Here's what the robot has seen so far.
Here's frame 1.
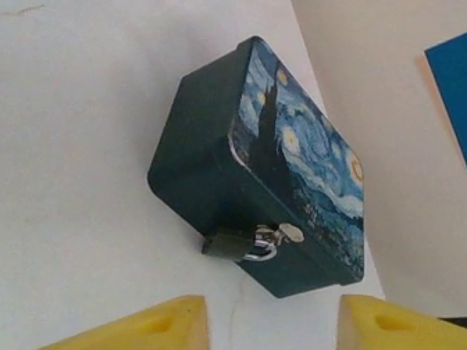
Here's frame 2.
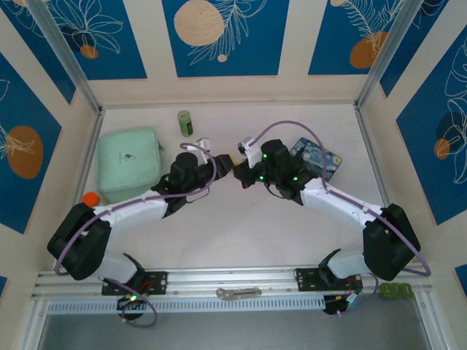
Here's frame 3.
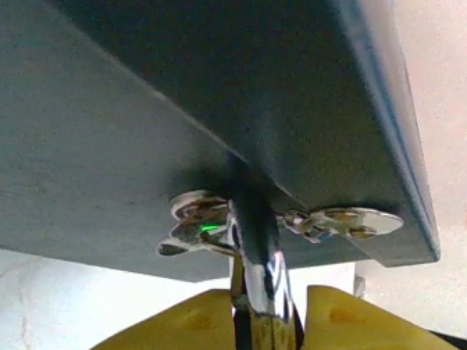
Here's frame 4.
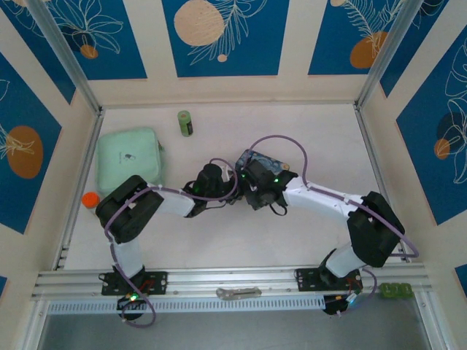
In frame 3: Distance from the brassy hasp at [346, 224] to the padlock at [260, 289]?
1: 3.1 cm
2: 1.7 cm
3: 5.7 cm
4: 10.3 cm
1
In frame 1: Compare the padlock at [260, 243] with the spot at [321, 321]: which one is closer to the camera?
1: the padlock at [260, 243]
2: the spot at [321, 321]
1
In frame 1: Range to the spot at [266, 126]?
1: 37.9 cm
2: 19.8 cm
1
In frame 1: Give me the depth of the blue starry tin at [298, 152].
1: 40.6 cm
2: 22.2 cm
1
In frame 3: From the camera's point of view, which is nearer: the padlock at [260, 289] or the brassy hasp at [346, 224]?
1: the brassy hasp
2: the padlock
2
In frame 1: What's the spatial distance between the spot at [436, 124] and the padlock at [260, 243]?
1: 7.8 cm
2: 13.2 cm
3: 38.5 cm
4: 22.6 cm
3
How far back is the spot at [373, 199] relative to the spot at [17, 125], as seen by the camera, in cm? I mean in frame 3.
2.9 cm
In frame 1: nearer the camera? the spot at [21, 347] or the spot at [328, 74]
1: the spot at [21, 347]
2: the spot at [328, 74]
1
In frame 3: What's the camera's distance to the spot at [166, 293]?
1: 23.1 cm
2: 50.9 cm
1
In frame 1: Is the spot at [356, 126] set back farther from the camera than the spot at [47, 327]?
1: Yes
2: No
1
